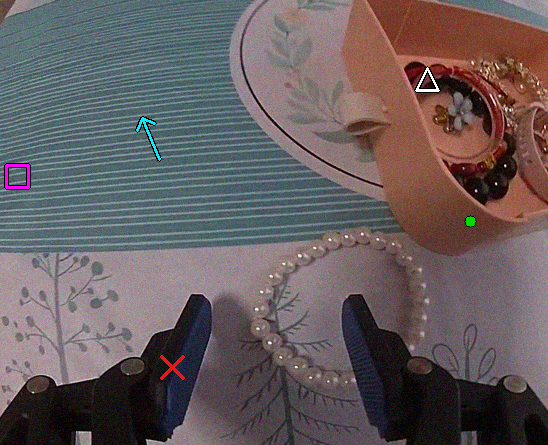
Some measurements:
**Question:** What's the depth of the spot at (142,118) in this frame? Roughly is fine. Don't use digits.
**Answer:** sixteen centimetres

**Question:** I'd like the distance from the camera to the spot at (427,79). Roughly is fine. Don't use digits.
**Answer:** sixteen centimetres

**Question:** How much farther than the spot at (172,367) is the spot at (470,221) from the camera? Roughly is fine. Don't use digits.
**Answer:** three centimetres

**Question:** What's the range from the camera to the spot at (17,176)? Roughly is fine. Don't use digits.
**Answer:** fifteen centimetres

